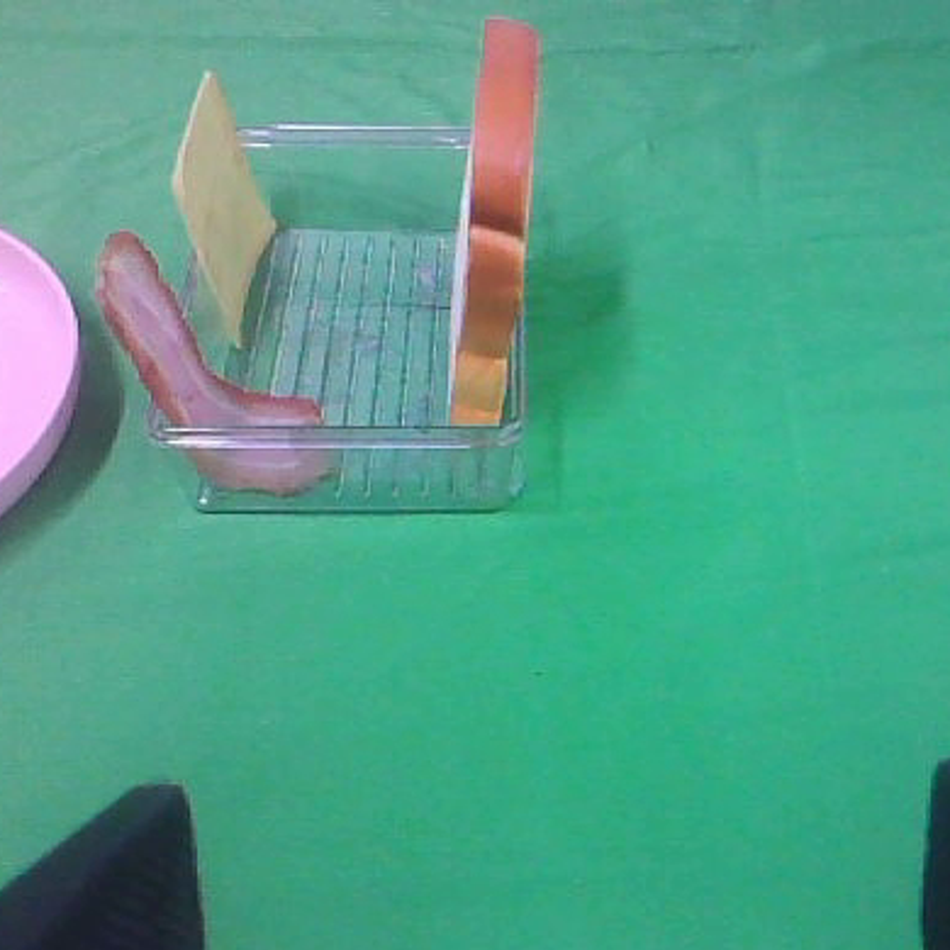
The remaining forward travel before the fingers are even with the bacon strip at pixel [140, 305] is 32.5cm.
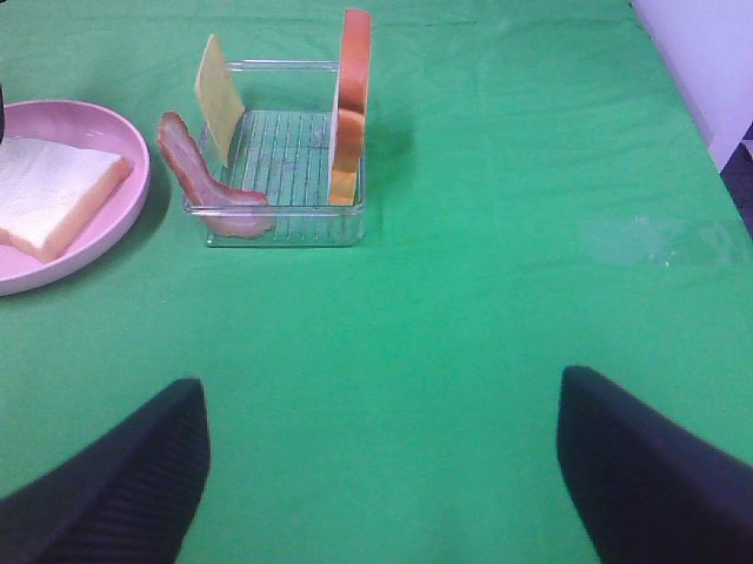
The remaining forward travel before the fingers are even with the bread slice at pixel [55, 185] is 35.6cm.
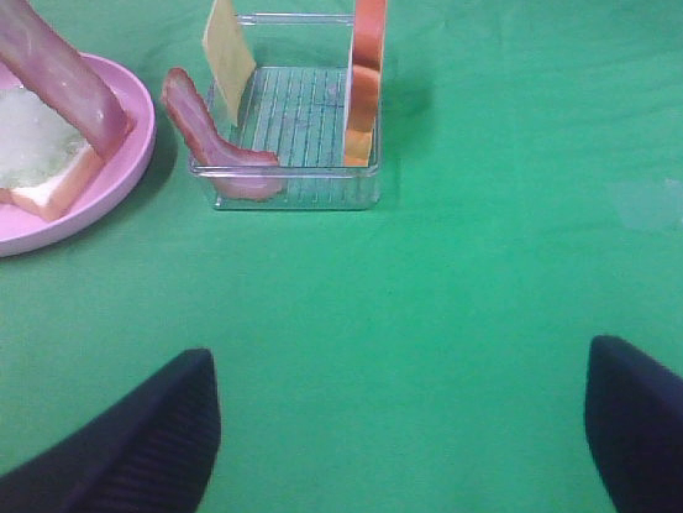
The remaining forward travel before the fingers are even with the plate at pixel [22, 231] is 31.1cm.
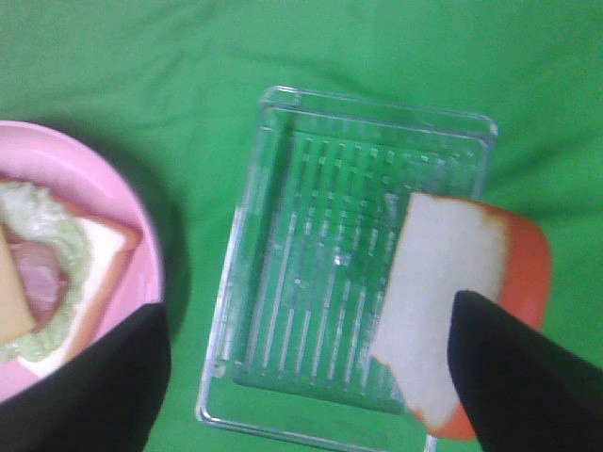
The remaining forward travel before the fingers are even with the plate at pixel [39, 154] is 21.2cm.
